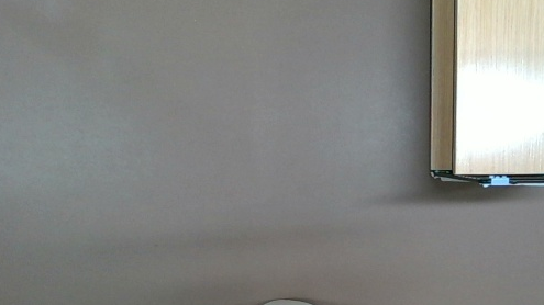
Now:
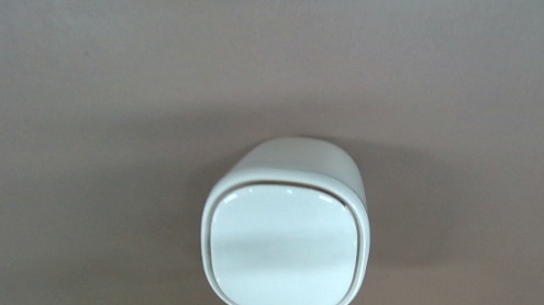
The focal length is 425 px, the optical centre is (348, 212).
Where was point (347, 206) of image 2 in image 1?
out of view
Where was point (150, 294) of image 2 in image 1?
out of view
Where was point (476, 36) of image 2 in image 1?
[401, 237]
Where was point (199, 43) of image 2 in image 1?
[228, 240]
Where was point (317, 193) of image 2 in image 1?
out of view
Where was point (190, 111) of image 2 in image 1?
[218, 282]
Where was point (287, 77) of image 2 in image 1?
[283, 261]
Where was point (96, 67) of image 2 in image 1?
[160, 254]
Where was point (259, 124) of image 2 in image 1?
[263, 291]
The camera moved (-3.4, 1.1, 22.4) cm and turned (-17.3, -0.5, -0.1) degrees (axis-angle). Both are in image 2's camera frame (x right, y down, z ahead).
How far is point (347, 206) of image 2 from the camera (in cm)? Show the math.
In image 1: out of view, so can't triangulate
Estimated depth ≈ 31.8 cm
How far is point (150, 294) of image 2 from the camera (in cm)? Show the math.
In image 1: out of view, so can't triangulate
Estimated depth ≈ 51.3 cm
